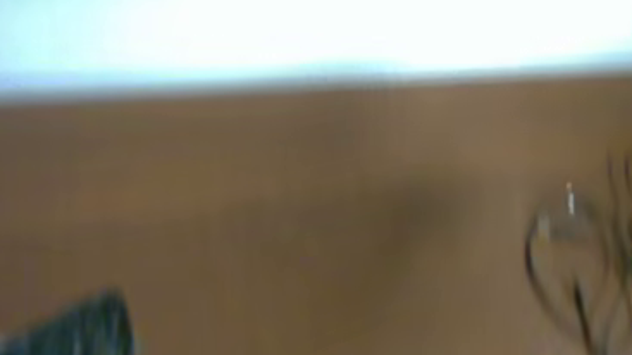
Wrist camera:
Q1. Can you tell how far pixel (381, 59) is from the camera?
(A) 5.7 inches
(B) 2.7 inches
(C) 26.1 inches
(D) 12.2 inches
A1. (C) 26.1 inches

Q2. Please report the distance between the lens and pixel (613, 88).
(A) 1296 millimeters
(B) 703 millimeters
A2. (B) 703 millimeters

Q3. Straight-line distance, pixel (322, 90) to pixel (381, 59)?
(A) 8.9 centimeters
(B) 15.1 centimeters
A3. (A) 8.9 centimeters

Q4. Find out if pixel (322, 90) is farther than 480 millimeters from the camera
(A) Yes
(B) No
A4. (A) Yes

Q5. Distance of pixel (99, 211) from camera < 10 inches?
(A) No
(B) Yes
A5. (A) No

